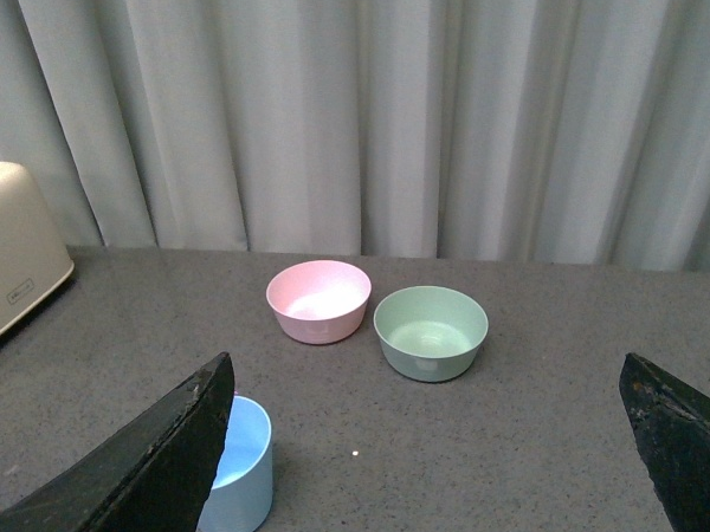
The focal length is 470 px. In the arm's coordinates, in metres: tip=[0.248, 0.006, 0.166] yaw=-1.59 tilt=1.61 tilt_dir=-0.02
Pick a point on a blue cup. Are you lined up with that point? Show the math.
Blue cup: pixel (238, 505)
Spot straight below the gripper: below the picture
Offset right in the picture ≈ -0.109 m
Offset up in the picture ≈ 0.122 m
Picture right, in the arm's axes = (cos(yaw), sin(yaw)) = (cos(-1.59), sin(-1.59)) = (-0.019, -1.000)
Picture up, in the arm's axes = (-sin(yaw), cos(yaw)) = (1.000, -0.019)
Move = offset right × picture right + offset up × picture up = -0.109 × (-0.019, -1.000) + 0.122 × (1.000, -0.019) = (0.124, 0.107) m
Goal = tip + move = (0.248, 0.006) + (0.124, 0.107) = (0.372, 0.113) m
Distance to move = √(0.124² + 0.107²) = 0.164 m
Lined up (within 0.02 m)? 0.164 ≥ 0.02, so no
